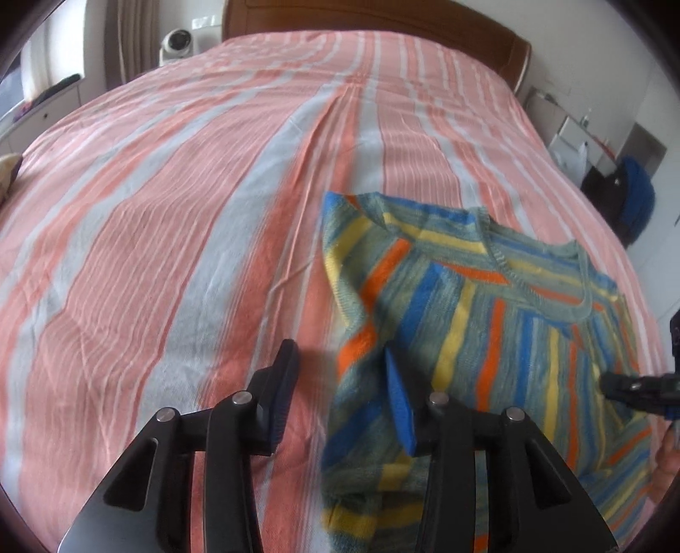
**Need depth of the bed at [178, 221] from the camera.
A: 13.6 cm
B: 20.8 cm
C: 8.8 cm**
A

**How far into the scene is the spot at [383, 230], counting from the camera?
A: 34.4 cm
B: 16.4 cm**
B

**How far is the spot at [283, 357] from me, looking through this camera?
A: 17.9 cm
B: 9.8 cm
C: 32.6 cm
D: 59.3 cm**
B

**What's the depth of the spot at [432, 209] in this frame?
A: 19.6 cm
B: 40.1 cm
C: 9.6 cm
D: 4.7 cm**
A

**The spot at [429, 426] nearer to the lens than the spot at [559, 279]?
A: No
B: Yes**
B

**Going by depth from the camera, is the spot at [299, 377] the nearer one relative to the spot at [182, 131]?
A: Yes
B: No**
A

